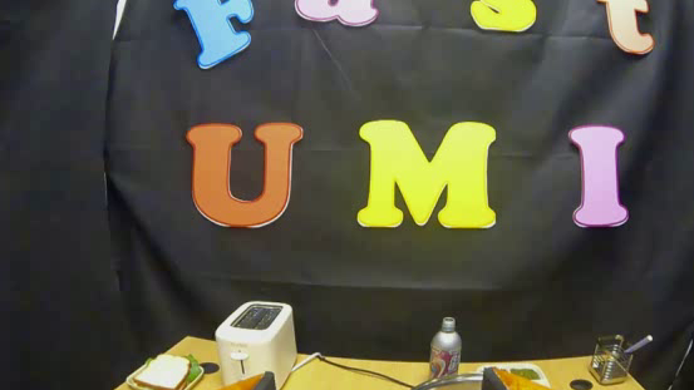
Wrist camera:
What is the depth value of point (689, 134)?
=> 796 mm.
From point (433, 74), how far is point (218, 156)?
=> 581 mm.
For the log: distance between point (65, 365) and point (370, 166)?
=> 991 mm.
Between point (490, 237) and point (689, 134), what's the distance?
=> 678 mm.
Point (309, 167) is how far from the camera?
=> 961 mm.
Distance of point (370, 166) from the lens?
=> 946 mm.
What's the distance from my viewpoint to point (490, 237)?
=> 909 mm.
